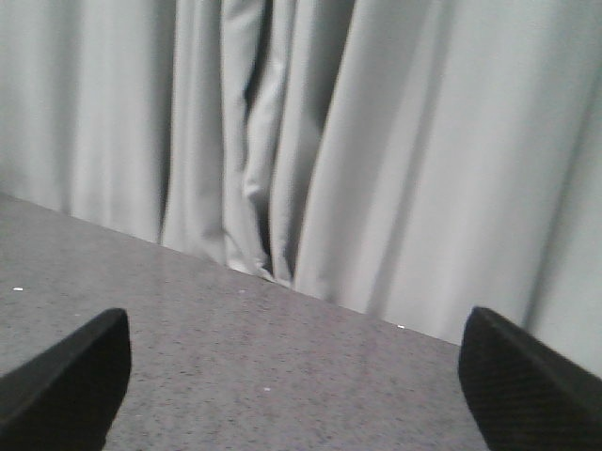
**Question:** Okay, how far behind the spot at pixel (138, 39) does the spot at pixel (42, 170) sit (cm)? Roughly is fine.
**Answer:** 15 cm

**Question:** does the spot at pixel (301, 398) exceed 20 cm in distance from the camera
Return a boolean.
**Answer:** True

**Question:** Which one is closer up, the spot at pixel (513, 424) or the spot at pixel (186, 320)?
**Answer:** The spot at pixel (513, 424)

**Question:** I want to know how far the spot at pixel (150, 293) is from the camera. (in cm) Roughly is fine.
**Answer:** 59 cm

